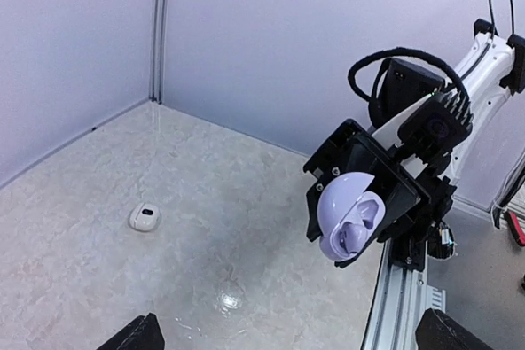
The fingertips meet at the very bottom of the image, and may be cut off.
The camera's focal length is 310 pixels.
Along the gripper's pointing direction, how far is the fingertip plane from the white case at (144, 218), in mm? Close to 327 millimeters.
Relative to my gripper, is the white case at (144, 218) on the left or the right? That's left.
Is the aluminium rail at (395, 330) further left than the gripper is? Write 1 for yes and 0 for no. 0
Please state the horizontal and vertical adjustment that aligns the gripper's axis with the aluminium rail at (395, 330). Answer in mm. Move the gripper 162 millimeters to the right and 290 millimeters down.
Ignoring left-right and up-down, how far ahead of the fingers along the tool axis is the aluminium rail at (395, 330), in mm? About 204 millimeters, forward only.
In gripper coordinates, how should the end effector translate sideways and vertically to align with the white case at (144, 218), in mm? The in-plane displacement from the gripper axis to the white case at (144, 218) amounts to 222 millimeters to the left and 172 millimeters down.
